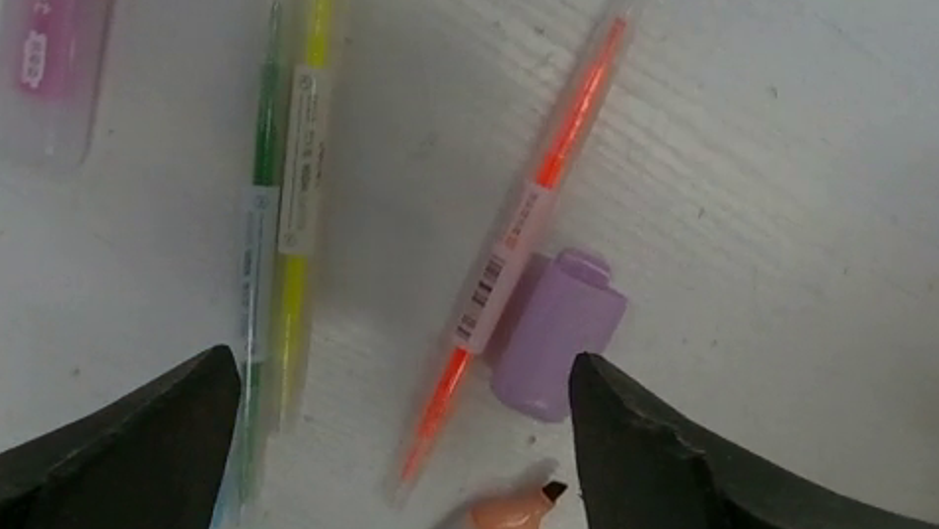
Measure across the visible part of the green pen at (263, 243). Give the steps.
Physical size ≈ 14.1 cm
Edge pixels: (238, 520), (283, 28)
Size in pixels = √((283 - 238)² + (520 - 28)²) = 494 px
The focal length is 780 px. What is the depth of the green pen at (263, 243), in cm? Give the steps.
Depth = focal length · physical size / size in pixels = 780 · 14.1 / 494 = 22.3 cm
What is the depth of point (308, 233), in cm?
20.6
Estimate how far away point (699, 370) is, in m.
0.220
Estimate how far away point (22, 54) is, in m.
0.185
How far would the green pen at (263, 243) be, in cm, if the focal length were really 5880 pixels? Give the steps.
Depth = focal length · physical size / size in pixels = 5880 · 14.1 / 494 = 167.8 cm
